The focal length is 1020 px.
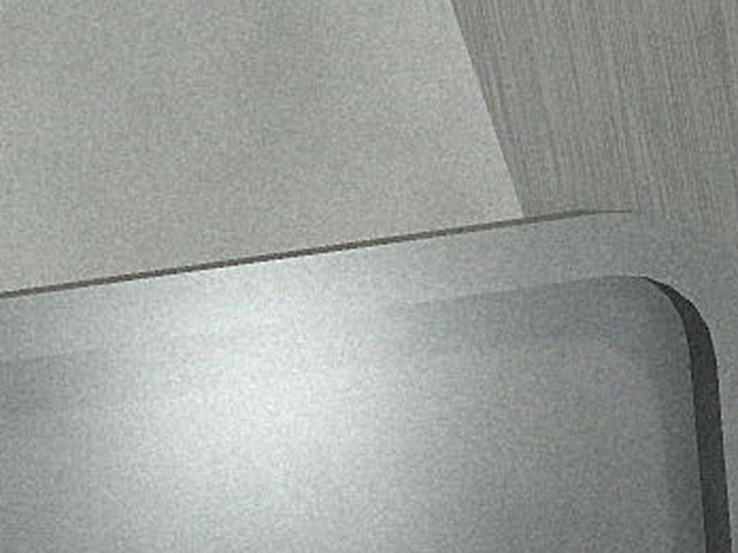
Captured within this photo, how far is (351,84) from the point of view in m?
0.14

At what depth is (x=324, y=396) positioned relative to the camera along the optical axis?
0.14m

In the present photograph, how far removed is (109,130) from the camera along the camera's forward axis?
0.14 metres

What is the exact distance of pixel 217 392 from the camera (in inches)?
5.51
